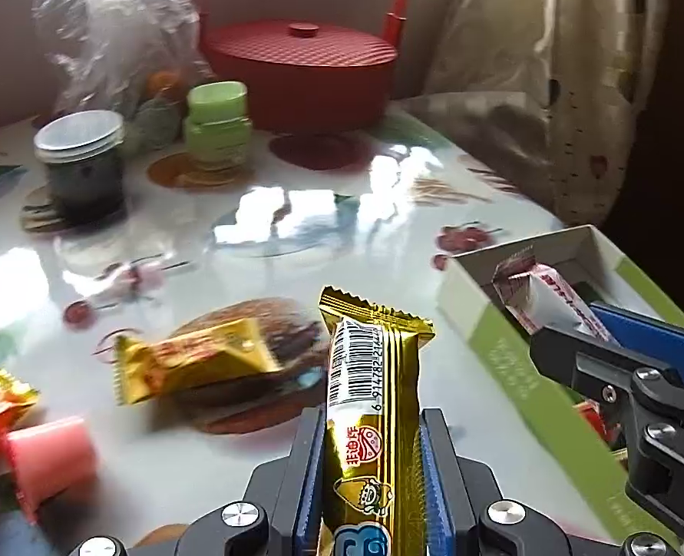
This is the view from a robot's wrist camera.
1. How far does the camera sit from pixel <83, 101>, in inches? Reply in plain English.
Pixel <83, 101> has a depth from the camera of 13.5 inches.
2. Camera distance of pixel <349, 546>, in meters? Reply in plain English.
Along the camera's viewing axis, pixel <349, 546> is 0.086 meters out.
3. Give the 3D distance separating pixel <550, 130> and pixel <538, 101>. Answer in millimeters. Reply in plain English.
The 3D distance between pixel <550, 130> and pixel <538, 101> comes to 54 millimeters.
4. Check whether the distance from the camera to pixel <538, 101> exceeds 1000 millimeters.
No.
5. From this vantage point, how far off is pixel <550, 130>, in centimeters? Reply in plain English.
From the lens, pixel <550, 130> is about 64.2 centimeters away.
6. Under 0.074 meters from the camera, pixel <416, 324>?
No.
